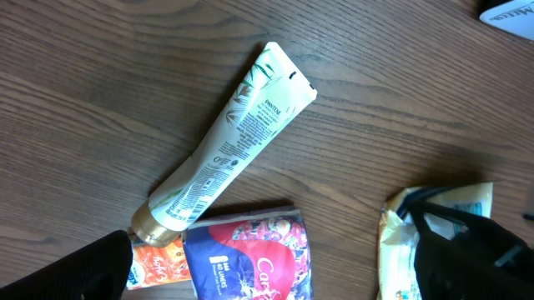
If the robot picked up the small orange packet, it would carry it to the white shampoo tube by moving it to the right in the frame.
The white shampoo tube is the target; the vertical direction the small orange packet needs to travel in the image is up.
